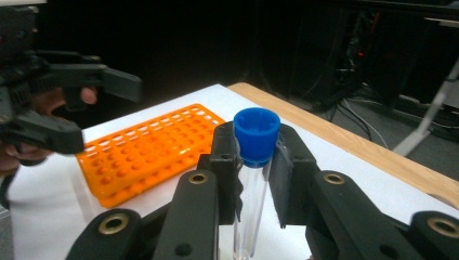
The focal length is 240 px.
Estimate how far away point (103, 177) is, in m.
0.328
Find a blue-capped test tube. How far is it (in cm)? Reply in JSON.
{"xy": [257, 121], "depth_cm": 8.5}
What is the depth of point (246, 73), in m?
1.724
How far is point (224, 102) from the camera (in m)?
0.605
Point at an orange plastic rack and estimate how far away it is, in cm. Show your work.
Position in the image: (129, 159)
Edges: (87, 181), (217, 116)
Size in the image = sqrt((217 - 87)^2 + (181 - 116)^2) = 145 px
True size ≈ 23.8 cm
Distance from the camera = focal length * true size / size in the image = 240 * 23.8 / 145 = 39.4 cm
